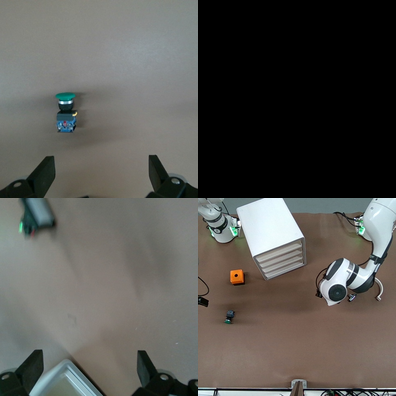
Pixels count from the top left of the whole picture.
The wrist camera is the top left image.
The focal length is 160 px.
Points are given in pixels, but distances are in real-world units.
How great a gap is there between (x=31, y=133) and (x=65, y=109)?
0.349 ft

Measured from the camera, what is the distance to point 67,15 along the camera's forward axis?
1.044 feet

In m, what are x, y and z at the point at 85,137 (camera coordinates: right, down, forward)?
(-0.030, 0.084, 0.356)

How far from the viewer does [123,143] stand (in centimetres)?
35.1

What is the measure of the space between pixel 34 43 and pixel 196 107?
0.363 metres

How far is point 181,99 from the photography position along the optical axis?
32.6 cm

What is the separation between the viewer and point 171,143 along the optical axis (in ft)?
1.123

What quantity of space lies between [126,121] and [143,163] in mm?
108

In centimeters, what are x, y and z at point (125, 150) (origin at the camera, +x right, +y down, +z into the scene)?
(5.9, 11.4, 35.3)

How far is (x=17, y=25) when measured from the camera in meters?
0.329

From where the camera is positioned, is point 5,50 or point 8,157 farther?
point 8,157

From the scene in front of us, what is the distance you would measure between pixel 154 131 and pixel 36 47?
11.98 inches

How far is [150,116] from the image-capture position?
33.7cm

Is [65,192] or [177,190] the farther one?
[65,192]

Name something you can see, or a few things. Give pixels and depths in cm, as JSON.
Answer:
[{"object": "button", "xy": [66, 113], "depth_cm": 32.5}]

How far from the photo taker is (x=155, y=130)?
340 mm

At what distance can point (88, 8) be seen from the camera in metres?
0.313

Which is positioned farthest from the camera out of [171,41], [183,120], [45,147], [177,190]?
[45,147]
